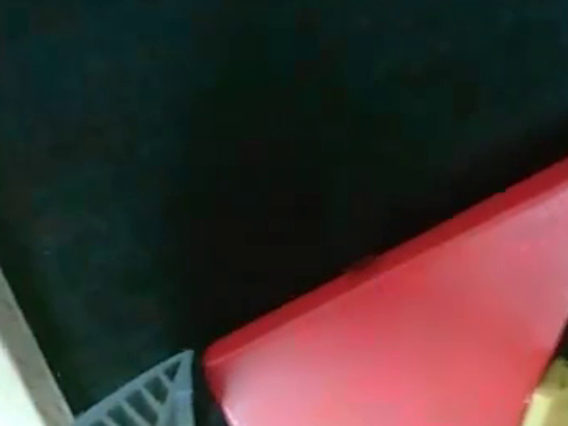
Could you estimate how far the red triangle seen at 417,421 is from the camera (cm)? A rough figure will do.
Approximately 11 cm

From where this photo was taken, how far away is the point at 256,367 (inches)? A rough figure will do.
Approximately 4 in

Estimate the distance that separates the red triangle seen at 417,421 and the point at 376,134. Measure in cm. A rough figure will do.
Approximately 4 cm

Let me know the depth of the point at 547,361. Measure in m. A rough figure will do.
Approximately 0.11 m

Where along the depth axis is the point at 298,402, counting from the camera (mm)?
Approximately 114 mm

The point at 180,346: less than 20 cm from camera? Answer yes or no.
Yes

